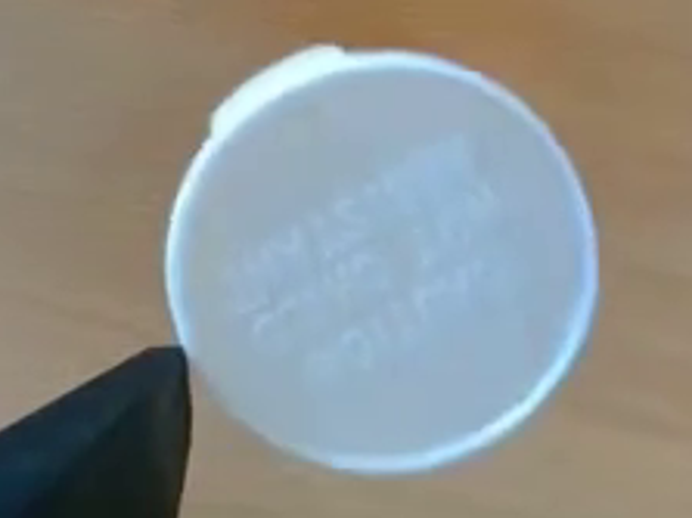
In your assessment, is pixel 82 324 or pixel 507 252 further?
pixel 82 324

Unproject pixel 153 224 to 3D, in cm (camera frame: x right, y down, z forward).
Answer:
(-3.3, -0.6, 17.6)

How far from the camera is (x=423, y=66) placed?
0.100 m

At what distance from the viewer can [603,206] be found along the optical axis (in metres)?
0.169

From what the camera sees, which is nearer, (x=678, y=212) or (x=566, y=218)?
(x=566, y=218)

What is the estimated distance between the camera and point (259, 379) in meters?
0.108

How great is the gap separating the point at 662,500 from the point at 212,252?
11.5cm

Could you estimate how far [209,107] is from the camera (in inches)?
6.65

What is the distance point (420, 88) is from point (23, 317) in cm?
10.8

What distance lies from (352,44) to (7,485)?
106 mm

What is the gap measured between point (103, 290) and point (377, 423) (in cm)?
8.6

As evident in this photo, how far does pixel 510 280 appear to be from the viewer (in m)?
0.105

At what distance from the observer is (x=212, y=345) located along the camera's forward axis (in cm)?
10.7

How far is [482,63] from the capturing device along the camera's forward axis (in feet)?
0.536

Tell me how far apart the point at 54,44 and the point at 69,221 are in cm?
3.0

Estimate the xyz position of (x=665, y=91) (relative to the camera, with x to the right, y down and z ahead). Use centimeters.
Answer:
(5.3, -2.8, 16.3)

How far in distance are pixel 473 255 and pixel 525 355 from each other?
0.012m

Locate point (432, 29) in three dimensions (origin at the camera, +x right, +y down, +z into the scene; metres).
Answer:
(0.014, -0.037, 0.162)

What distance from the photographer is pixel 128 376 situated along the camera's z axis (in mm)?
98

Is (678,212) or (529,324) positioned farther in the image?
(678,212)

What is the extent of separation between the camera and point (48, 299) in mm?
181
